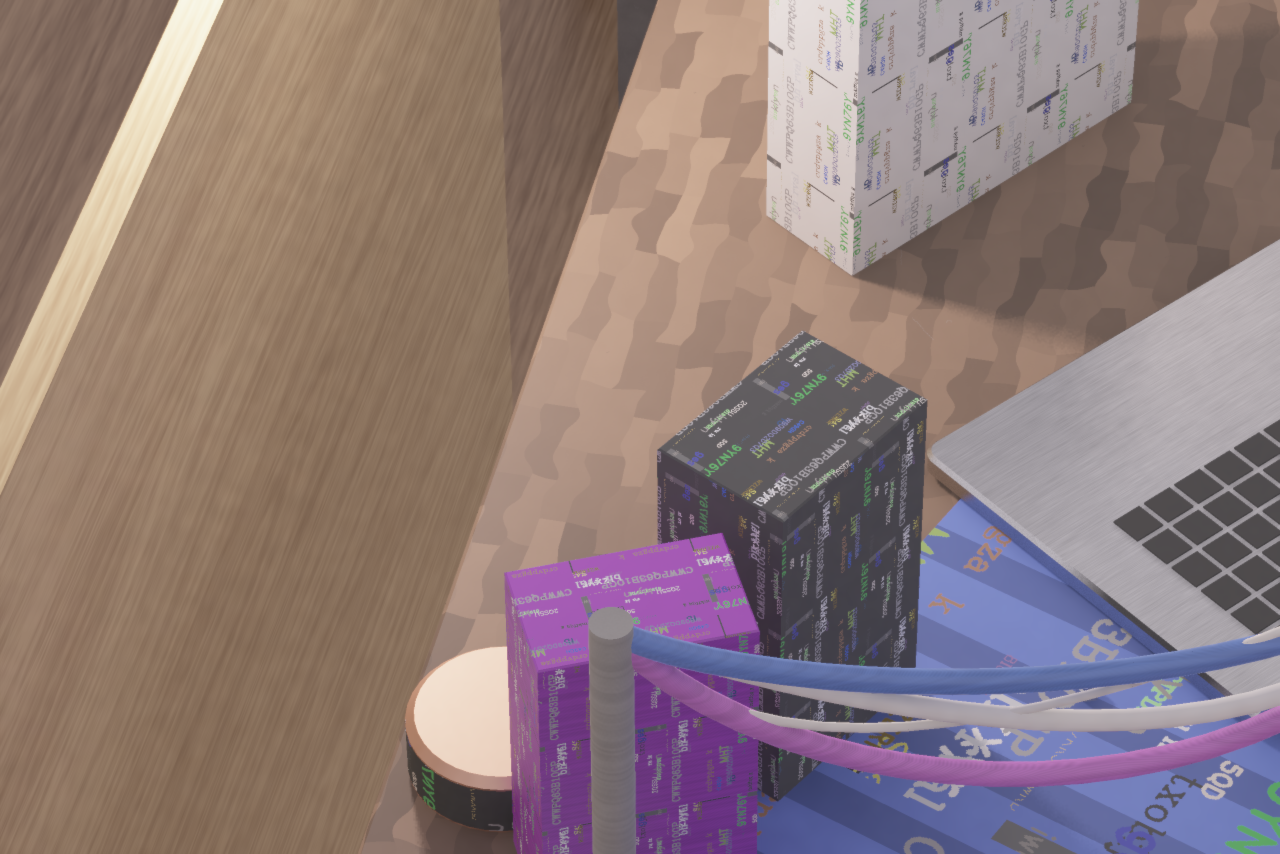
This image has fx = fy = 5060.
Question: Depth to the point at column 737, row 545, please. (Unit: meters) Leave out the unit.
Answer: 2.10

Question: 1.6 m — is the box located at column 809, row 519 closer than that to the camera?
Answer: No

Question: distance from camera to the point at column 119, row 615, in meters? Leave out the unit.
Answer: 2.31

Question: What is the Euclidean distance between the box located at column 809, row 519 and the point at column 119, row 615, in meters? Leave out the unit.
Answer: 0.38

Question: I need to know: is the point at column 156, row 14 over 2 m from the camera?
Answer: Yes

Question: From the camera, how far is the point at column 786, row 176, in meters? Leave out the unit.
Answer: 2.44

